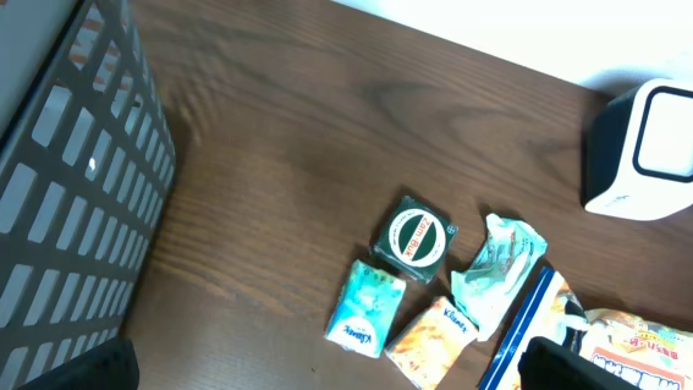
Input: 10 cm forward along the gripper axis — would that still leave it short of the soft green-and-white packet at (x=484, y=287)?
Output: yes
Input: To center the gripper on the soft green-and-white packet at (x=484, y=287), go left or right?
Output: right
Input: How far do the arm's fingertips sit from the grey basket at (x=55, y=150) (centimeters)? Digits only.
Output: 14.4
